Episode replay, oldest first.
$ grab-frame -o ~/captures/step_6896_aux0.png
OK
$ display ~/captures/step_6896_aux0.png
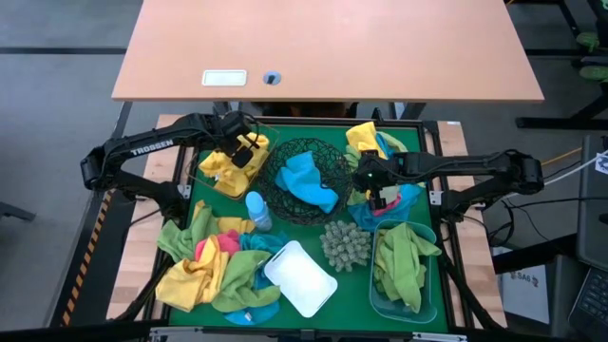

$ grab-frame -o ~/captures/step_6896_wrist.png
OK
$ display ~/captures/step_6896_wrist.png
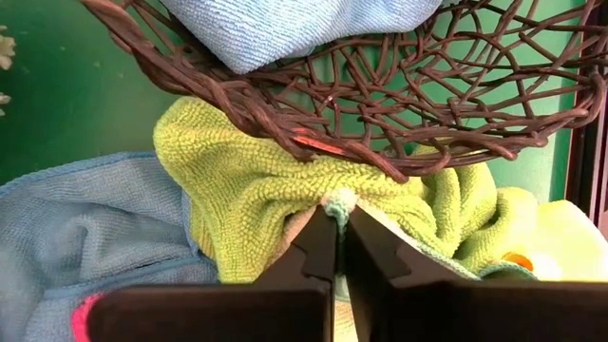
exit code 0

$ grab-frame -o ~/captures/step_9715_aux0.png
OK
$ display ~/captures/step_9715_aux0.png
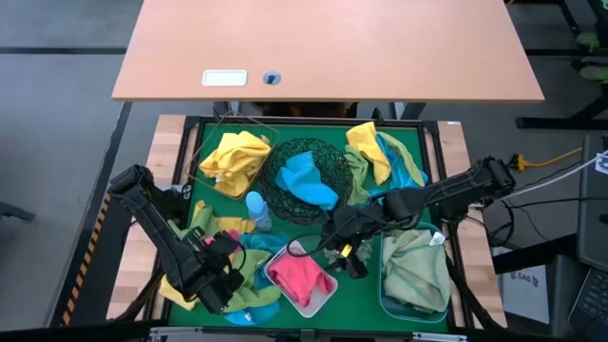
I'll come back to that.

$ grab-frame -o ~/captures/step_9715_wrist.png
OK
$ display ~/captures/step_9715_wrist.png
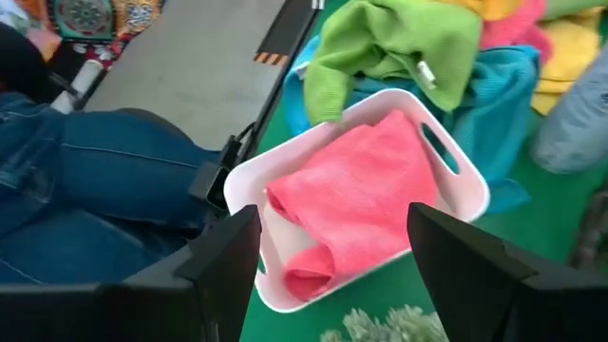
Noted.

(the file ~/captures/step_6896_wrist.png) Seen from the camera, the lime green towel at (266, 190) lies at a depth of 11.5cm.
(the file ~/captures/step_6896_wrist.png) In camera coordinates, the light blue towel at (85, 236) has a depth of 15.5cm.
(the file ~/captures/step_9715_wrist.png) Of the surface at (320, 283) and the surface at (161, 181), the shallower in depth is the surface at (320, 283).
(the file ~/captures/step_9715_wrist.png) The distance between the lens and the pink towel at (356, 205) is 26.6cm.
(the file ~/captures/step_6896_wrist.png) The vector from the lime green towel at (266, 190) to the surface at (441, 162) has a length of 6.5cm.
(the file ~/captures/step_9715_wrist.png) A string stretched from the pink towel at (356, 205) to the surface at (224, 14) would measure 195.9cm.
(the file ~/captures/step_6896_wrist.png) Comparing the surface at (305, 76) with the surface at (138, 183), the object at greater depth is the surface at (305, 76).
